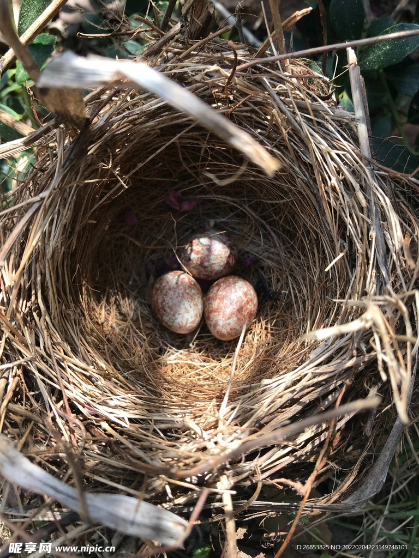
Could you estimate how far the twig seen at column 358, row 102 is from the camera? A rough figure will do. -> 15 cm
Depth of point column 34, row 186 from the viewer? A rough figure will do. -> 16 cm
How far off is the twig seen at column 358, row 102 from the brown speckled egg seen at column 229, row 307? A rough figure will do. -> 8 cm
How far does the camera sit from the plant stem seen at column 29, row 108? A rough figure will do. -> 19 cm
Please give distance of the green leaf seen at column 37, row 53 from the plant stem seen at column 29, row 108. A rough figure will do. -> 2 cm
